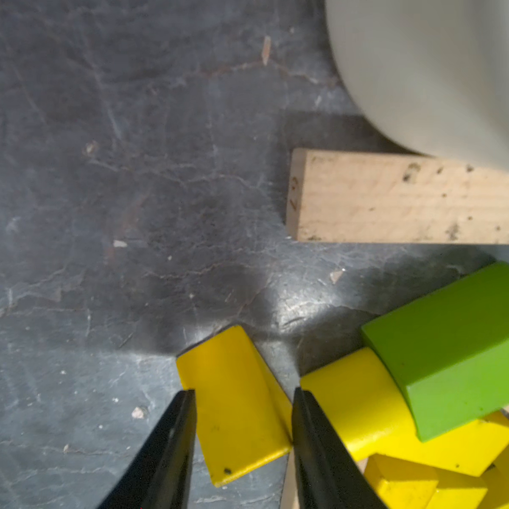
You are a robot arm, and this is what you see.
Please estimate how far the yellow brick at (x=227, y=366) lies ahead of the gripper tips along its pointing axis. Report lengths in centimetres. Digits only.
0.8

How far do the arm's fingertips sit from the green block at (x=482, y=344) in centimetres? Digits only.
7.8

The yellow brick at (x=227, y=366): lateral and vertical shift needed to align the TCP in centimetres? Digits only. Positive means right and up.
(-0.5, +0.9)

